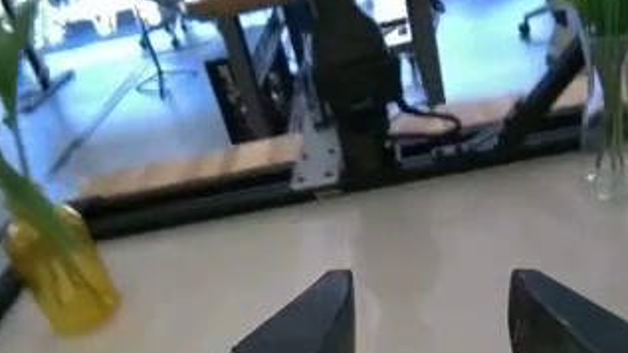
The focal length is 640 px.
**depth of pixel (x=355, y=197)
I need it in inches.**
Pixel (x=355, y=197) appears at a camera distance of 25.7 inches.

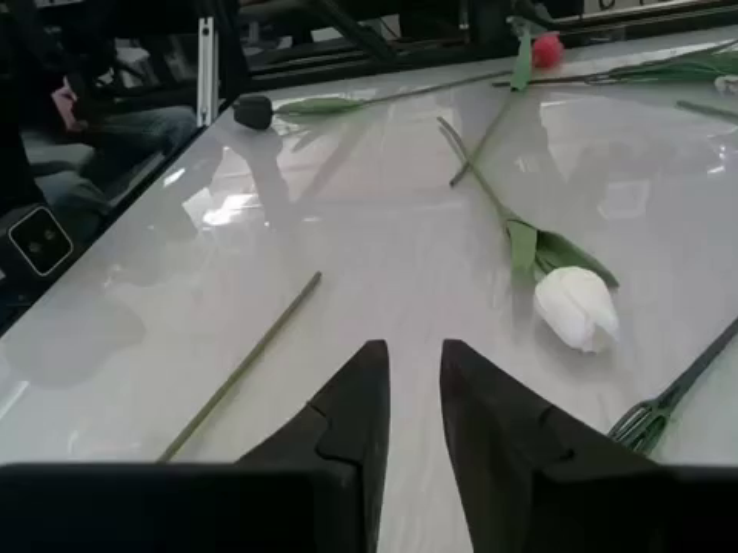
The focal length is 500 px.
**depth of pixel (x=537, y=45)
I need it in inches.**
Pixel (x=537, y=45) appears at a camera distance of 22.3 inches.

